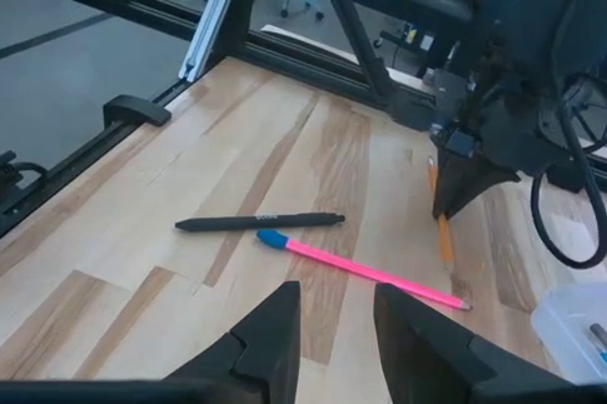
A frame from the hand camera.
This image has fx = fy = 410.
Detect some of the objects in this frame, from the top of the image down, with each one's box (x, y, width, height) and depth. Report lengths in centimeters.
- black pen: [175, 213, 170, 20], 34.8 cm
- pink pencil: [257, 230, 215, 80], 32.0 cm

